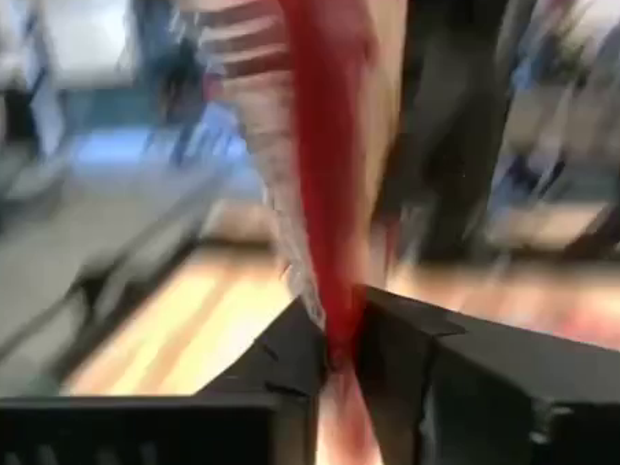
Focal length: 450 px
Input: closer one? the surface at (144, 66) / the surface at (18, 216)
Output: the surface at (18, 216)
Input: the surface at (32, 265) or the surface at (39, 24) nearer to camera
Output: the surface at (32, 265)
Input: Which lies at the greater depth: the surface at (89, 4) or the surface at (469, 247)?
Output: the surface at (89, 4)
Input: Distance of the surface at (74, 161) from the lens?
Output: 12.6 ft
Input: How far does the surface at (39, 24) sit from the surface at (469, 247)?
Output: 13.5 ft
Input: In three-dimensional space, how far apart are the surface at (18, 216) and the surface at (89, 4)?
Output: 5.8 ft
